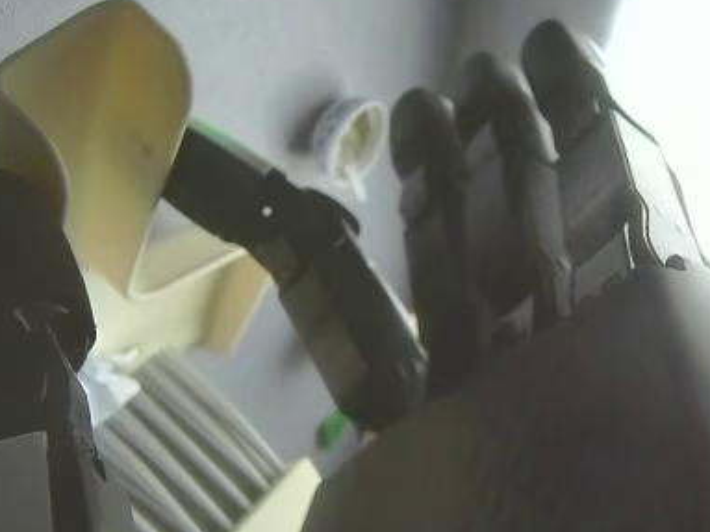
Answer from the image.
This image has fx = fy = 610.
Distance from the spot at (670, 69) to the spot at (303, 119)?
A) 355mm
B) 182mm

B)

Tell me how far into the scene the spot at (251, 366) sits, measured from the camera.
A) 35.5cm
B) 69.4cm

A)

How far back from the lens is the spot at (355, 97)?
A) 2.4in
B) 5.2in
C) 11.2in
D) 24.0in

C)

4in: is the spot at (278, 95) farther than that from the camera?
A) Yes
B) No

A)

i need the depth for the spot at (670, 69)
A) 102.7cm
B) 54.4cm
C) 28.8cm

C)

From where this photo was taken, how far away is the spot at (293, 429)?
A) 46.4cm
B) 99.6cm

A)

